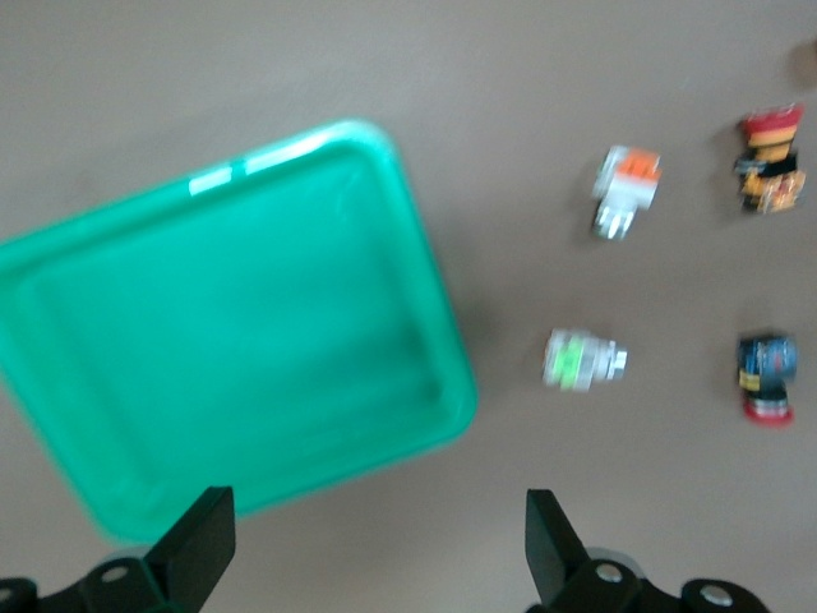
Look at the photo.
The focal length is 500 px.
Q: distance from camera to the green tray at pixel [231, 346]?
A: Its depth is about 40.9 cm.
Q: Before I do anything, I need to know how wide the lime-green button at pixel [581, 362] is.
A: 5.1 cm or so.
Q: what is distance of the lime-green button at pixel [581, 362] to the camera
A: That's 42.0 cm.
